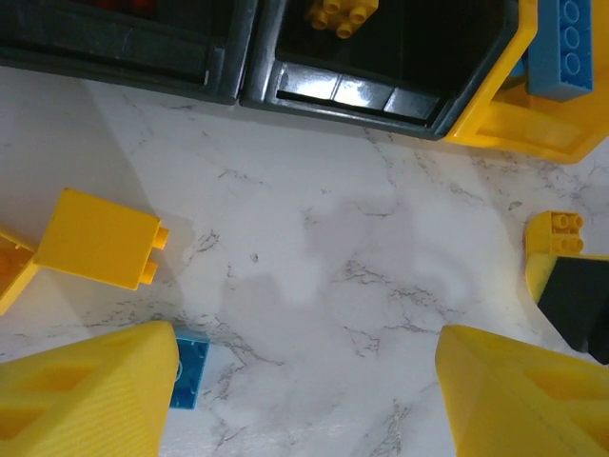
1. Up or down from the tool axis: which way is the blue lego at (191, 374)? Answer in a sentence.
In gripper coordinates, the vertical direction toward the blue lego at (191, 374) is down.
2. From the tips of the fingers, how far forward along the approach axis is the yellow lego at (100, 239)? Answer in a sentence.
The gripper's remaining advance to be level with the yellow lego at (100, 239) is 56 mm.
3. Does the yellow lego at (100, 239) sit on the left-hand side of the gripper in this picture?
Yes
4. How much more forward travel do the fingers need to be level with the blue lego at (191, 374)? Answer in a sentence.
The blue lego at (191, 374) lies ahead of the gripper tips, along the gripper axis, by 44 mm.
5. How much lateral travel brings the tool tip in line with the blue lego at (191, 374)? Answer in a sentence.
The side offset from the fingertips to the blue lego at (191, 374) works out to 52 mm to the left.
